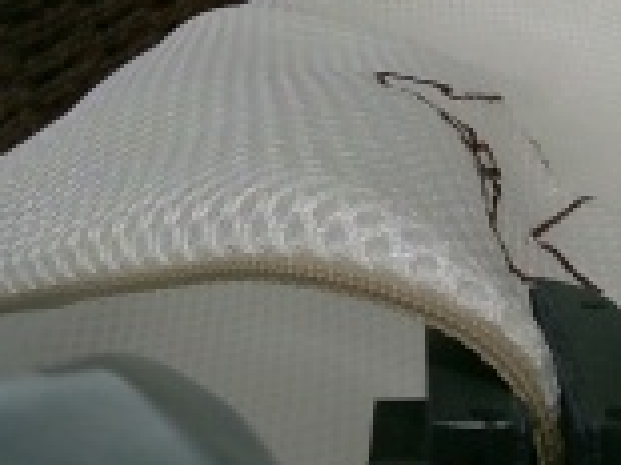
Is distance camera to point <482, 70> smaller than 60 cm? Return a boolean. True
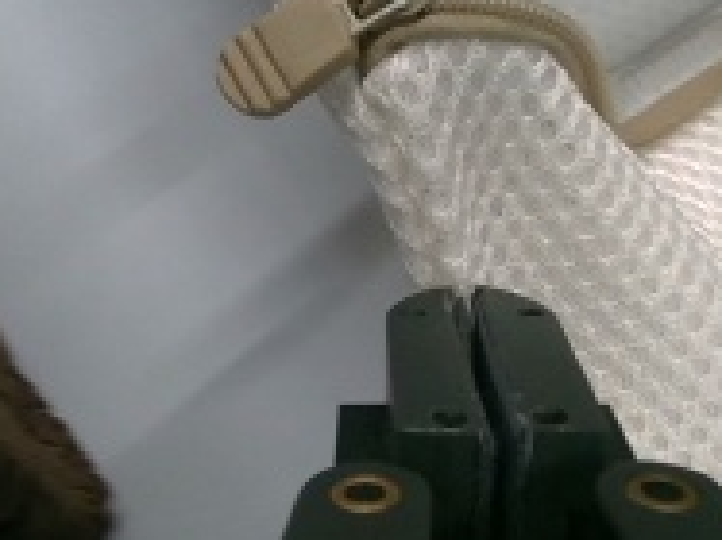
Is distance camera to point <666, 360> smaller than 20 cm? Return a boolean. True
